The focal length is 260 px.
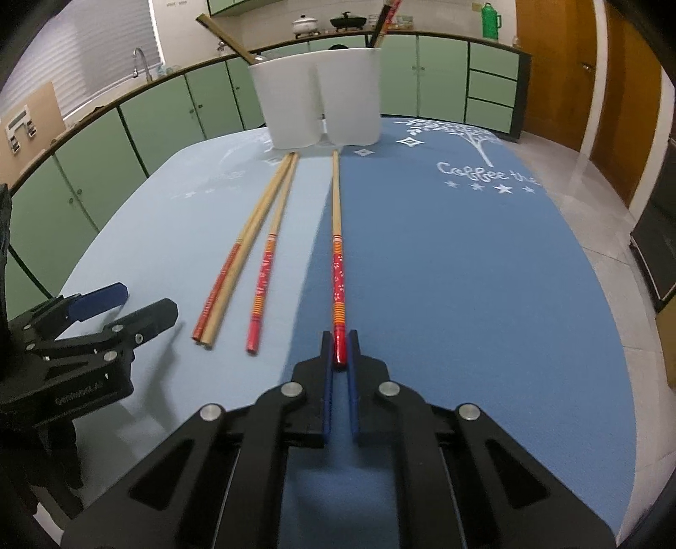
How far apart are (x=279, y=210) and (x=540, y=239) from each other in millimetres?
216

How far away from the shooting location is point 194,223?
0.22m

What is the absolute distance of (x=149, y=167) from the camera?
3.576 ft

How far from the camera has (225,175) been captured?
27.5 centimetres

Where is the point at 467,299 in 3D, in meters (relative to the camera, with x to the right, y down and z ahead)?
(0.075, 0.014, 0.137)

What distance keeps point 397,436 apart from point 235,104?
85.30 inches

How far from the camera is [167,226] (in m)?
0.23

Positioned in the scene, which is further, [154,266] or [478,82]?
[478,82]

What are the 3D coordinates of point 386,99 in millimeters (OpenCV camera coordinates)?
(370, -1360, 1636)

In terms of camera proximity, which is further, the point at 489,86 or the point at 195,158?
the point at 489,86

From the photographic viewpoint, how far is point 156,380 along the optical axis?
4.75 inches

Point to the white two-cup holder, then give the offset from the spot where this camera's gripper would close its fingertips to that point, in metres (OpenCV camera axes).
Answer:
(317, 99), offset (-0.026, -0.240, 0.119)

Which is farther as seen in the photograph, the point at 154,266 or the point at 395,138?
the point at 395,138

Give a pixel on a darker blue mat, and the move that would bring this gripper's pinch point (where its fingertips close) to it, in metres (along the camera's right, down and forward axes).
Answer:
(464, 275), offset (0.077, -0.037, 0.019)

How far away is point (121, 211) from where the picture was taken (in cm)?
28.3

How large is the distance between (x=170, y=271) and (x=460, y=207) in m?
0.24

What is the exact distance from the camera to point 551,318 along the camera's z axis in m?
0.12

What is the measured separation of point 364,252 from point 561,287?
0.474ft

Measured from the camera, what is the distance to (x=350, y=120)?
0.26 m
